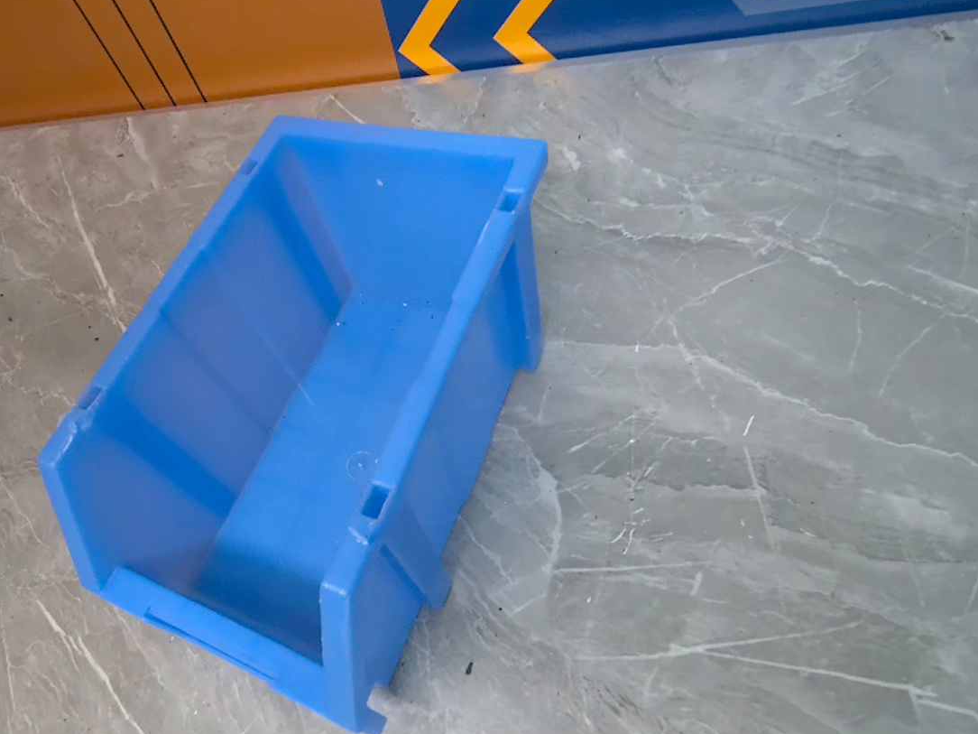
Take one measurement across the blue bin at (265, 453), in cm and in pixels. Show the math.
Actual span ≈ 24.4 cm
Opposite edges: (188, 639), (433, 133)
Span in the image = √((433 - 188)² + (639 - 133)²) = 562 px
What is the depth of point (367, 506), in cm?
21.1
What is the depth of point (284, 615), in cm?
31.7
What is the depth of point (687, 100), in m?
0.425
